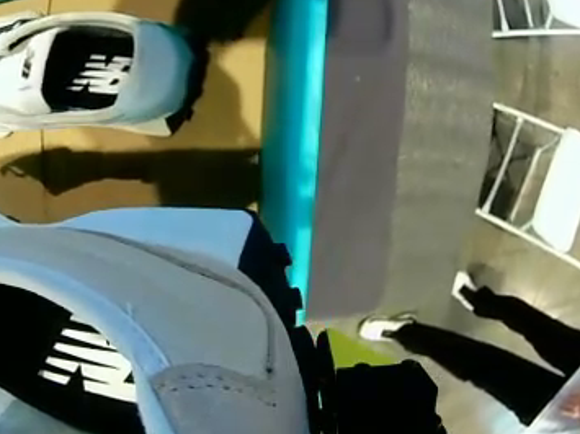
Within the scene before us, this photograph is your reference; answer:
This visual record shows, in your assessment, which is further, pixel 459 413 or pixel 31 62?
pixel 459 413

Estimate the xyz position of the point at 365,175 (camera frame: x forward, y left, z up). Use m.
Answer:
(0.327, -0.073, 0.040)

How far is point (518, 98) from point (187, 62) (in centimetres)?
149.8

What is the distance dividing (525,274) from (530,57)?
3.677ft

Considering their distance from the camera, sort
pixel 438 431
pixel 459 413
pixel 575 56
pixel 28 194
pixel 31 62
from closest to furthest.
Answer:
1. pixel 438 431
2. pixel 31 62
3. pixel 28 194
4. pixel 575 56
5. pixel 459 413

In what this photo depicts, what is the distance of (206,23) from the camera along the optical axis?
25.1cm

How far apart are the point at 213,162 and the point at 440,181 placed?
0.24m

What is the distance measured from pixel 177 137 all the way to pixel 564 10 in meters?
1.11

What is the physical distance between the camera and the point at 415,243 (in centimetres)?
36.6

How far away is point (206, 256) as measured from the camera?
0.10m

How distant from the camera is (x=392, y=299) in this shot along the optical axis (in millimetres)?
385

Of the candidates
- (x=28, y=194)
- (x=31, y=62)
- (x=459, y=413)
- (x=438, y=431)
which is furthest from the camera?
(x=459, y=413)

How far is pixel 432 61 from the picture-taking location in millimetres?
303

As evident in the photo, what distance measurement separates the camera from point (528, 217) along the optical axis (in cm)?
139.9

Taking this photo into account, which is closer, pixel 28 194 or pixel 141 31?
pixel 141 31

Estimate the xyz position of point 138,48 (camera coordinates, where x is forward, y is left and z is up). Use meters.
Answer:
(0.148, 0.078, 0.085)

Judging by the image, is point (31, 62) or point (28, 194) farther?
point (28, 194)

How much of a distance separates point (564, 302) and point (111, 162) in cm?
258.6

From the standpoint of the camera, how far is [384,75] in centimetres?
30.0

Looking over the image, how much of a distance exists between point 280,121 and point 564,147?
3.435ft

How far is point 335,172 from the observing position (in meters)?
0.32

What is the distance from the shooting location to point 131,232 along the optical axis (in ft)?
0.33

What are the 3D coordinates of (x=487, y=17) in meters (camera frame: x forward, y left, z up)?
(0.298, -0.226, 0.225)
